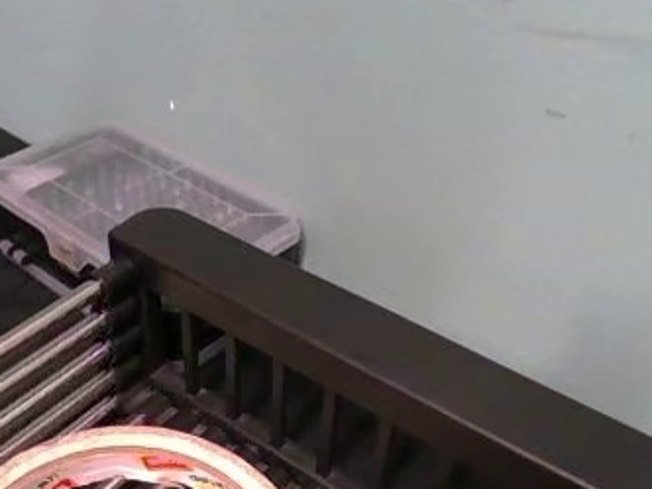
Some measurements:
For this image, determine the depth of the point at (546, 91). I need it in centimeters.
The camera is 28.2 centimetres from the point at (546, 91).
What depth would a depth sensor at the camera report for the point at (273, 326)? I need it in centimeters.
I'd say 26.6 centimetres.
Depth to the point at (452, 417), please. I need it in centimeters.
About 23.3 centimetres from the camera.
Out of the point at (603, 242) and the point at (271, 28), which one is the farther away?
The point at (271, 28) is further.
